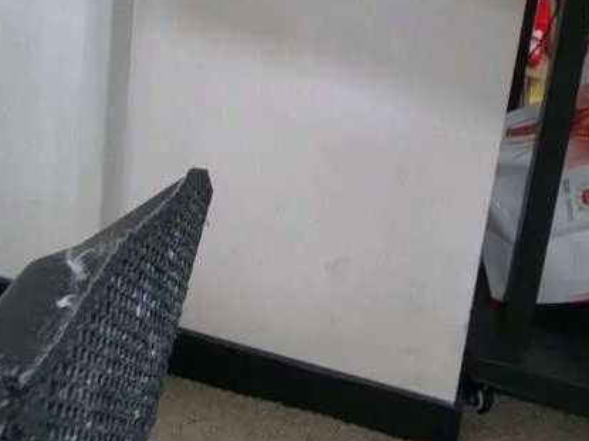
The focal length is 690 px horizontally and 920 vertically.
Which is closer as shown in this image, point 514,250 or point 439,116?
point 439,116

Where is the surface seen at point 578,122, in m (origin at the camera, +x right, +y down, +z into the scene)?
(0.418, -0.106, 0.966)

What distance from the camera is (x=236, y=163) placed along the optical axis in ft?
2.658

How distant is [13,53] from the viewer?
834mm

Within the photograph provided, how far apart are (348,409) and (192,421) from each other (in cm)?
17.7

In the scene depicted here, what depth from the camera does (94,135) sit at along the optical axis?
726 mm

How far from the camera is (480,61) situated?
28.79 inches

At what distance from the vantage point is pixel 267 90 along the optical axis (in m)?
0.783

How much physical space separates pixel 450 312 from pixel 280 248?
0.206 metres

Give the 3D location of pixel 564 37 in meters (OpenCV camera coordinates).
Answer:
(0.333, -0.169, 0.808)

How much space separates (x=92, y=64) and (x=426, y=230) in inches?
14.66

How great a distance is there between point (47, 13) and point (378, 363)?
0.478 meters

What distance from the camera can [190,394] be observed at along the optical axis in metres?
0.862

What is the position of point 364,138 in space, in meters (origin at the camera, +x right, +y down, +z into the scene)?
(0.079, -0.069, 0.775)

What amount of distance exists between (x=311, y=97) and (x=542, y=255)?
1.166 ft

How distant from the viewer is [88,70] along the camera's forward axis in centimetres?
70.8

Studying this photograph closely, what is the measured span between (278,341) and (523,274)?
0.323 meters

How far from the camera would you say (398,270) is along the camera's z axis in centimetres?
80.6

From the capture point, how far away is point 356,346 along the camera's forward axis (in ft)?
2.752
